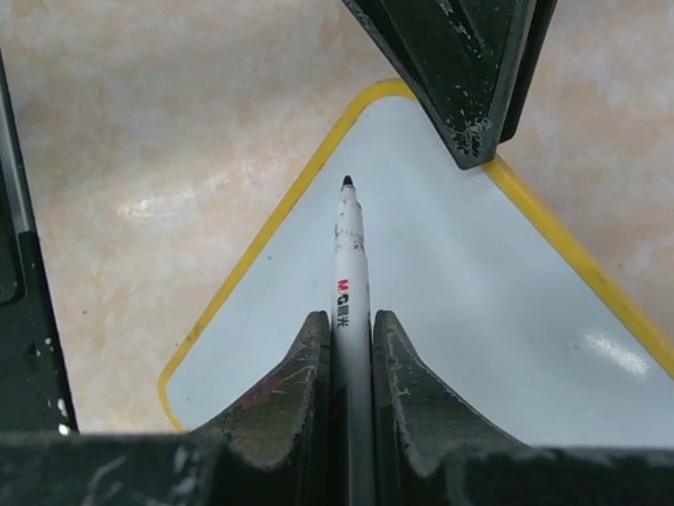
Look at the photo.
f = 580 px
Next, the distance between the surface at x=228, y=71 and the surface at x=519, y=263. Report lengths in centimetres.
32.7cm

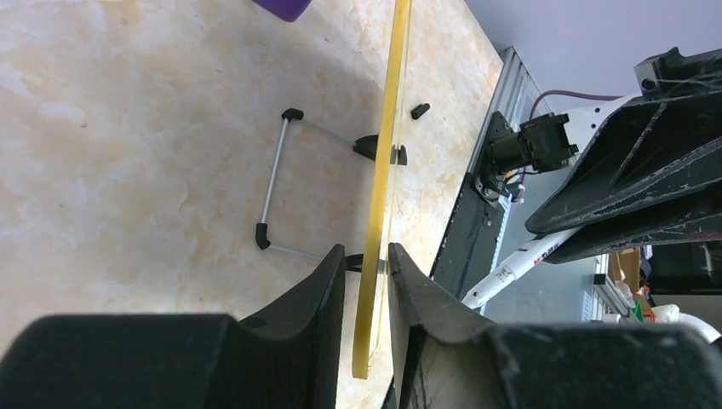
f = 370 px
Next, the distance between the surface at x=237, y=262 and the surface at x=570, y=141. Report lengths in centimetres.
48.7cm

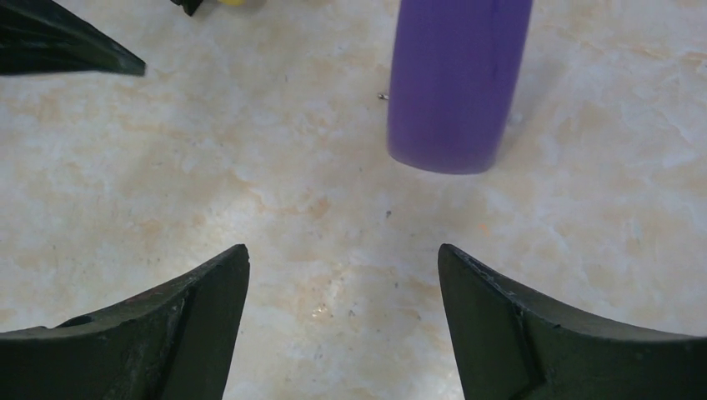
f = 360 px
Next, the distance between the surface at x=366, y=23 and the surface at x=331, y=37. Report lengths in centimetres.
3.4cm

